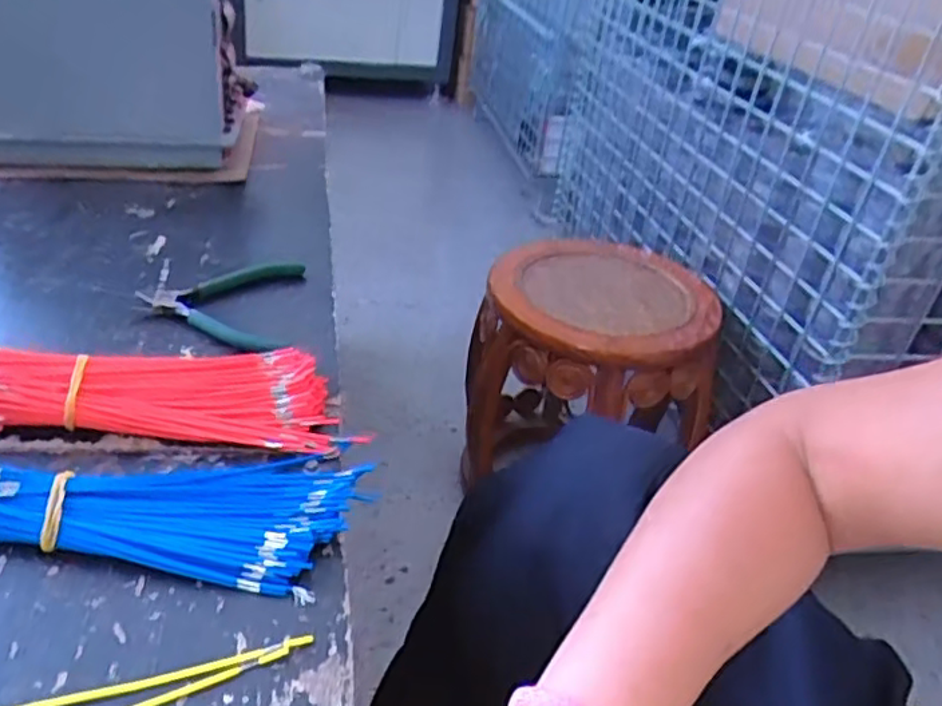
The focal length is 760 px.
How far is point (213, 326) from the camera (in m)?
0.632
